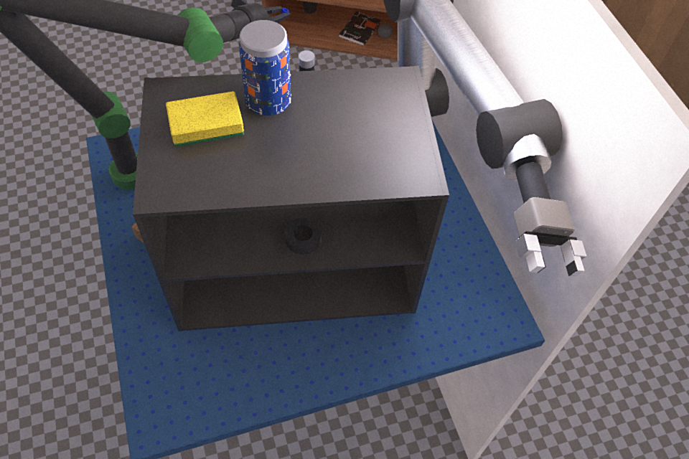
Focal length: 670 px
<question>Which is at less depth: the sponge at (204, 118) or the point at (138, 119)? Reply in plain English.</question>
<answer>The sponge at (204, 118) is nearer.</answer>
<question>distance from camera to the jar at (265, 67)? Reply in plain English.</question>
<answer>Roughly 0.96 metres from the viewpoint.</answer>
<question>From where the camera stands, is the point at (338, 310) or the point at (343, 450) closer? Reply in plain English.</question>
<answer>The point at (338, 310) is nearer.</answer>
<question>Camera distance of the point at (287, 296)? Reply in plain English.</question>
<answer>Estimated at 1.30 metres.</answer>
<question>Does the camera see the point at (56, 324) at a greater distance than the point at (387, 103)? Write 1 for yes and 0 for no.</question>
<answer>1</answer>
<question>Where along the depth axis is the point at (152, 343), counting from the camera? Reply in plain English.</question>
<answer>It's about 1.24 metres away.</answer>
